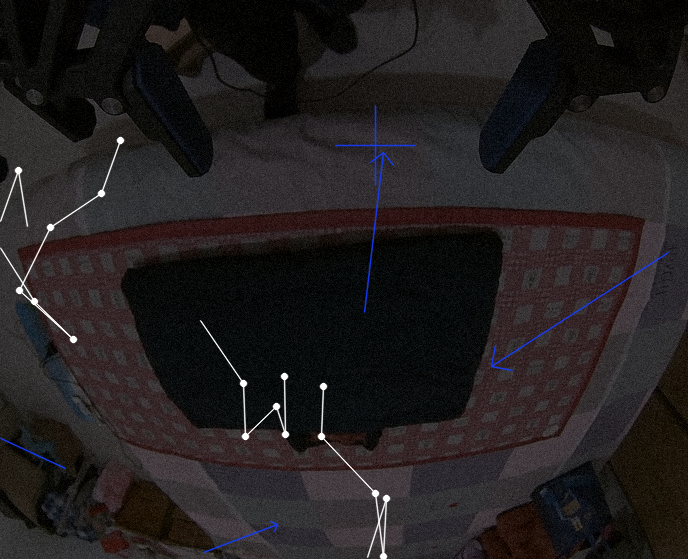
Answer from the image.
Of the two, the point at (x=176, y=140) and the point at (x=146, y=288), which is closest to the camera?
point at (x=176, y=140)
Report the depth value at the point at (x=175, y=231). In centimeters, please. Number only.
33.9
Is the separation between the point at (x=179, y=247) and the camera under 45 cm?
Yep.
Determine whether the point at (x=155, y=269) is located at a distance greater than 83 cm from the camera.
Nope.
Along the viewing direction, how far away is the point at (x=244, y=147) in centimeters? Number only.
31.5
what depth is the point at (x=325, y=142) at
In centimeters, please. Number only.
31.8
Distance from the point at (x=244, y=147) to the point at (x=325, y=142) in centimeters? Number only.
10.6
